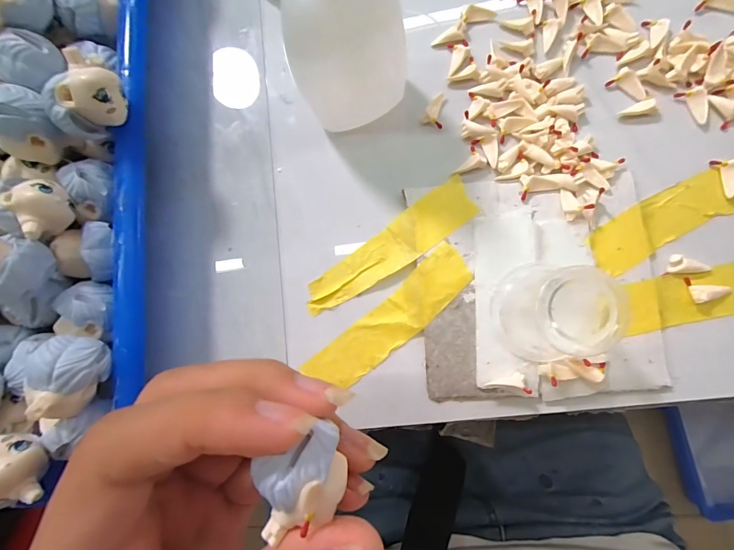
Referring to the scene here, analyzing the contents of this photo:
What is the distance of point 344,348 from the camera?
0.155m

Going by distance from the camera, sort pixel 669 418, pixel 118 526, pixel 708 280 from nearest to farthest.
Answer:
pixel 118 526 → pixel 708 280 → pixel 669 418

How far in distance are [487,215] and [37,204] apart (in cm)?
17.2

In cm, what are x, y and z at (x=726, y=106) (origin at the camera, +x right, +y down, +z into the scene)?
(14.8, -7.0, 14.9)

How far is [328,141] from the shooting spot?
0.555 feet

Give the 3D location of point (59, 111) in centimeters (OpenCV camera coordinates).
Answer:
(-11.0, -5.9, 13.0)

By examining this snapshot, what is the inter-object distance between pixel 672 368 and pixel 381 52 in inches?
6.52

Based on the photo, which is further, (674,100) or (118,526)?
(674,100)

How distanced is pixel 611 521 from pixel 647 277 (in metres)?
0.235

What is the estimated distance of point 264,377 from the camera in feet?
0.317

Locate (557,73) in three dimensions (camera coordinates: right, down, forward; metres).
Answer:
(0.084, -0.089, 0.160)

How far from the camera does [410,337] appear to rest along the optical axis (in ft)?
0.502

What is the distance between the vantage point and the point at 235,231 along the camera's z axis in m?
0.168

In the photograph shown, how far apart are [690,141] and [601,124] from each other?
0.117ft

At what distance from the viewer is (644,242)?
0.483ft

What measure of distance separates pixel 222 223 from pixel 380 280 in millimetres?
79

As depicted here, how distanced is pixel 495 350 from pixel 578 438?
8.75 inches

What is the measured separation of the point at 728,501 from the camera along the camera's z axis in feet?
2.419

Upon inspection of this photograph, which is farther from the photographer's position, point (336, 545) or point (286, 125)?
point (286, 125)

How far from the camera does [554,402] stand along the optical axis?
14.4 centimetres

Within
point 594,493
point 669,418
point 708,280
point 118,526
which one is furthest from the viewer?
point 669,418

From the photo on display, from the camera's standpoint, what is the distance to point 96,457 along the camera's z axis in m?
0.075

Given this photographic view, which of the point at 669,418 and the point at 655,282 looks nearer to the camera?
the point at 655,282
